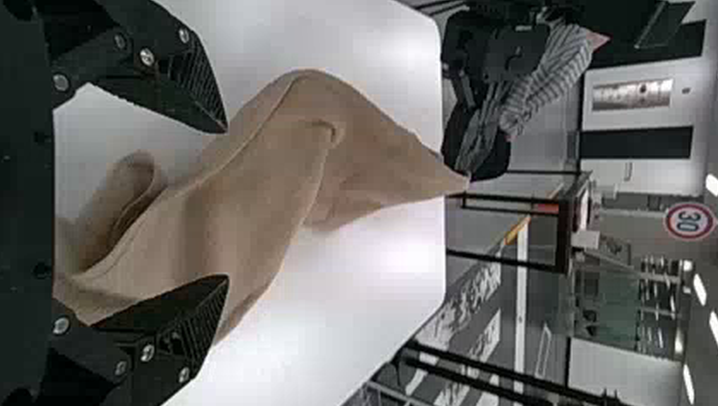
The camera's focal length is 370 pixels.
Report the depth value at the white door at (628, 187).
[1] 7927 mm
[2] 14121 mm
Answer: 1
Depth-wise, the round sign at (689, 223) or the dark-framed table at (564, 233): which comes first?
[1] the round sign
[2] the dark-framed table
Answer: 2
Camera-to-spot at pixel (278, 71) range?
[1] 661 mm
[2] 278 mm
[3] 1019 mm
[4] 428 mm
Answer: 4
Order the spot at pixel (360, 115) and the spot at pixel (98, 137) by distance to the camera: which is closest?
[1] the spot at pixel (360, 115)
[2] the spot at pixel (98, 137)
Answer: 2
